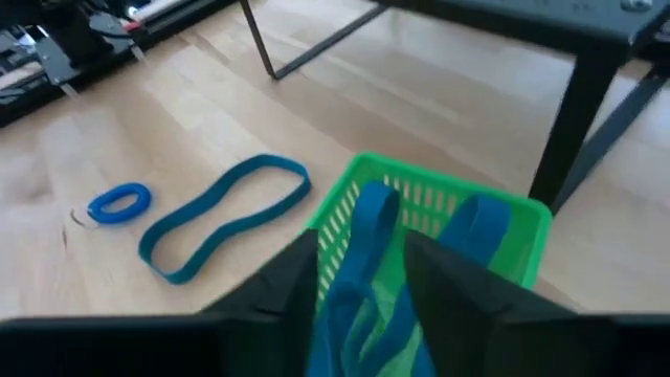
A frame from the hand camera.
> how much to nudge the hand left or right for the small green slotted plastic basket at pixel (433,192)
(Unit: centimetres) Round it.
Right by 5 cm
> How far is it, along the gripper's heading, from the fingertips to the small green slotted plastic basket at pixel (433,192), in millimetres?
92 mm
